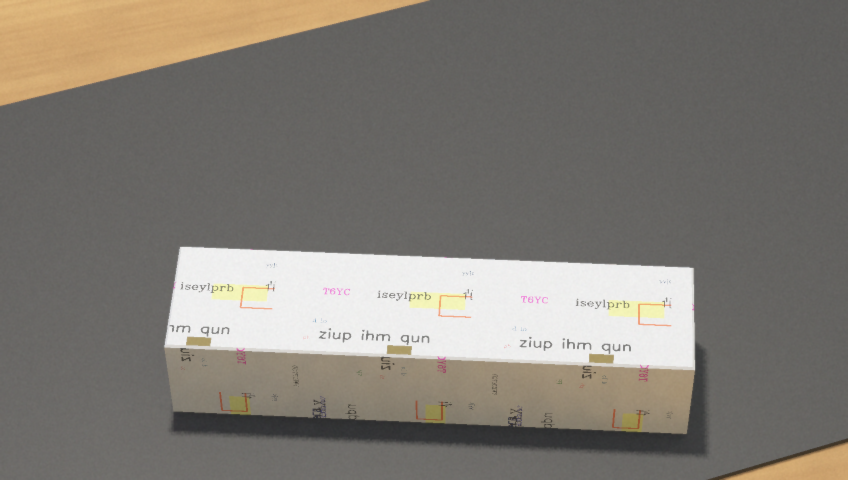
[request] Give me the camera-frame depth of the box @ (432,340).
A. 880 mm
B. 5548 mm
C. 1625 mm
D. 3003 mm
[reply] A
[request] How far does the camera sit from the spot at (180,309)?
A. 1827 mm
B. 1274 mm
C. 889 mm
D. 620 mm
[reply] C
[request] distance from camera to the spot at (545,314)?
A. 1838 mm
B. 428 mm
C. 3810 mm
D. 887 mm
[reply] D
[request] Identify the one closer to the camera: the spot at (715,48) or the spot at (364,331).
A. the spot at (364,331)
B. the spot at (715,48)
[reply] A
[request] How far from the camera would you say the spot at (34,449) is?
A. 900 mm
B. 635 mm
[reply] A
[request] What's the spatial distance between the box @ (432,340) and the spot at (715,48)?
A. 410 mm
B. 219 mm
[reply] B
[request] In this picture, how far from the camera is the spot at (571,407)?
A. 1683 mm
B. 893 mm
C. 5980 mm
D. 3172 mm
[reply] B
